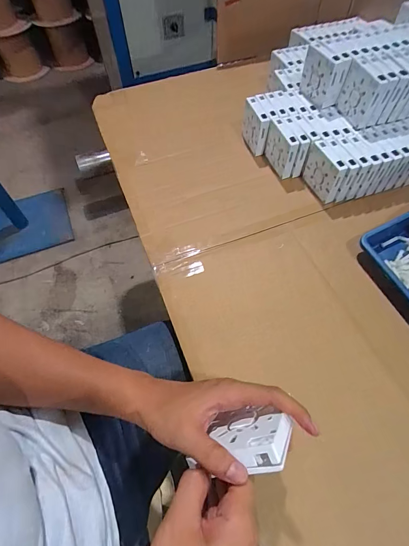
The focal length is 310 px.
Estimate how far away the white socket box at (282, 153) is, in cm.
64.8
